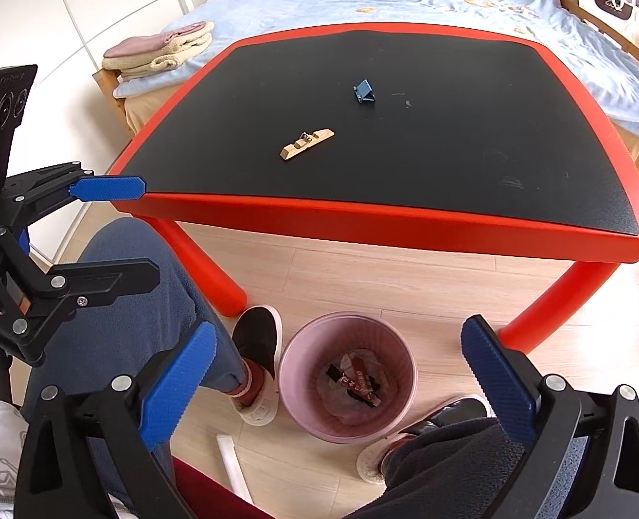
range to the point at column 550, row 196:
20.0 centimeters
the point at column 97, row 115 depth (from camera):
109.1 centimeters
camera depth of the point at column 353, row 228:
25.3 centimeters
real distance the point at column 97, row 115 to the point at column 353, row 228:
161.2 centimeters
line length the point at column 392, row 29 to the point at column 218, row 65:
35.7 centimeters
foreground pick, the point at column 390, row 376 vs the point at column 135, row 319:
the point at column 135, row 319
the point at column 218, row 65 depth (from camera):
49.2 centimeters
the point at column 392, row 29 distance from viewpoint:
44.1 centimeters
